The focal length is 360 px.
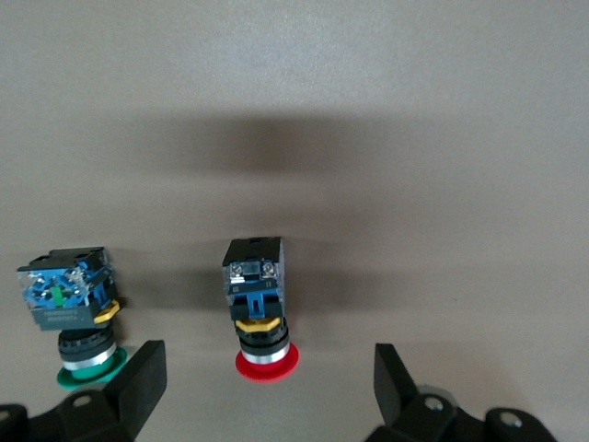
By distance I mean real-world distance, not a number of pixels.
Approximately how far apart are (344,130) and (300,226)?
60 millimetres

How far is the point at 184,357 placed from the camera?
24.2 cm

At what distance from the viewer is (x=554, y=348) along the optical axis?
0.786 ft

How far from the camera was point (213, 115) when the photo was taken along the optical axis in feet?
0.615

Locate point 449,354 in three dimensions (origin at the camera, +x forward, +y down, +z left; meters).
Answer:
(0.241, 0.090, -0.104)

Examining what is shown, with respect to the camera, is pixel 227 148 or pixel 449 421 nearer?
pixel 449 421

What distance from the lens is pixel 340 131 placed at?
190mm

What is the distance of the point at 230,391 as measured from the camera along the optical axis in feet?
0.827

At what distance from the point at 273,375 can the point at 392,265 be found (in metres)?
0.096

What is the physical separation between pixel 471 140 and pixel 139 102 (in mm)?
178

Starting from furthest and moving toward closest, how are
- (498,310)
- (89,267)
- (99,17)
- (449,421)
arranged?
(498,310)
(89,267)
(99,17)
(449,421)

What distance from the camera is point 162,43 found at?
17.5 cm

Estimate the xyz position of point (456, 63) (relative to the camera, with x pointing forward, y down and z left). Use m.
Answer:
(0.179, -0.081, -0.081)

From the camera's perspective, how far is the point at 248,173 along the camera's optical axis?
19.8cm

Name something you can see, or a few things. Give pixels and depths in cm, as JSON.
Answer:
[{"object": "red button", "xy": [259, 314], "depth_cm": 19.0}, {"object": "green button", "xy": [73, 318], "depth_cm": 19.6}]

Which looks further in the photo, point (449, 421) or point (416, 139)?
point (416, 139)

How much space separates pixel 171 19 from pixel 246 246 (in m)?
0.120

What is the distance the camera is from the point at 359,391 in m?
0.252
